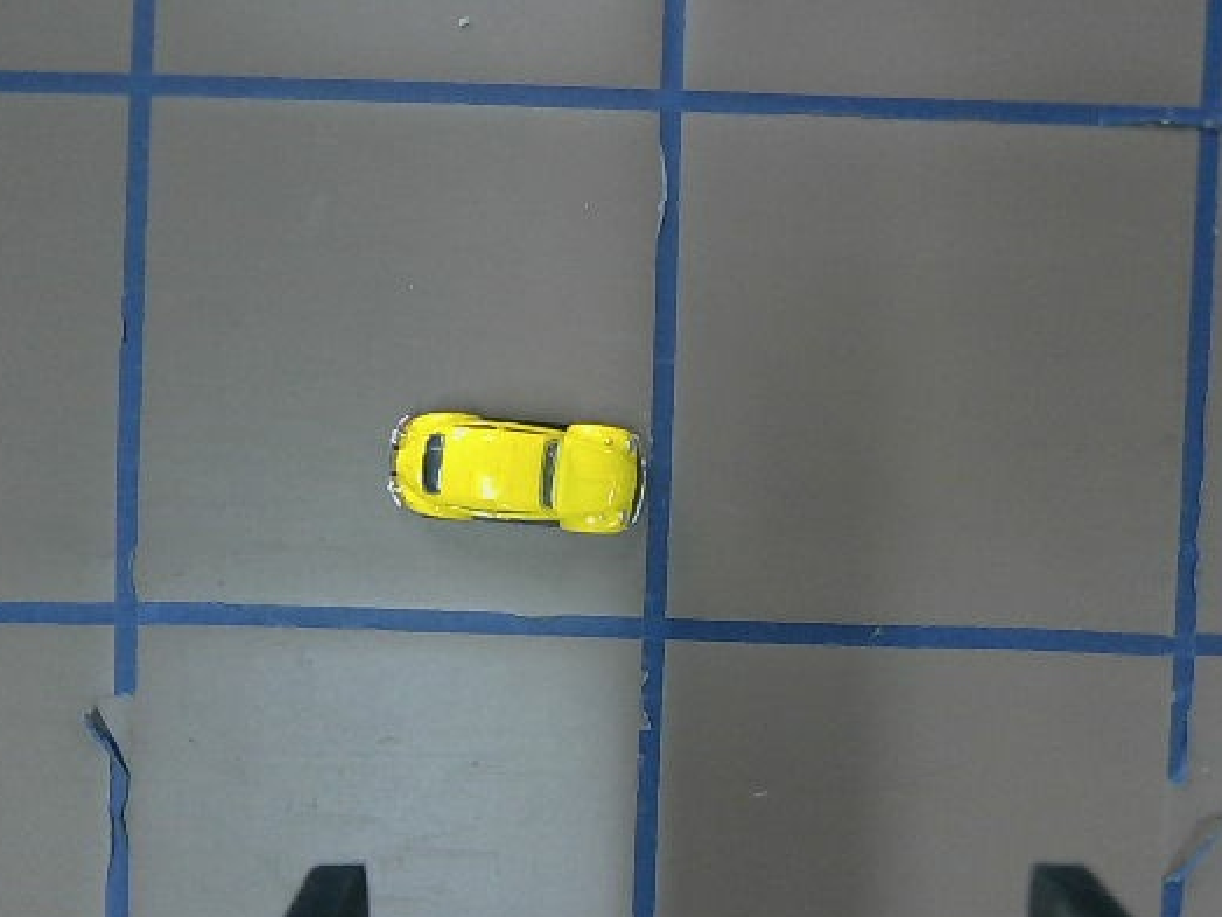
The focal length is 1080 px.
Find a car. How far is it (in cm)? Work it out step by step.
Position in the image: (462, 465)
Edge pixels: (392, 460), (643, 483)
Span in the image = sqrt((643 - 392)^2 + (483 - 460)^2) = 252 px
Actual span: about 11.1 cm
Depth = focal length * actual span / span in the image = 1080 * 11.1 / 252 = 47.6 cm
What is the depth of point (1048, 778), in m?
0.491
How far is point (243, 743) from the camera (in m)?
0.491
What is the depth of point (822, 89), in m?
0.485
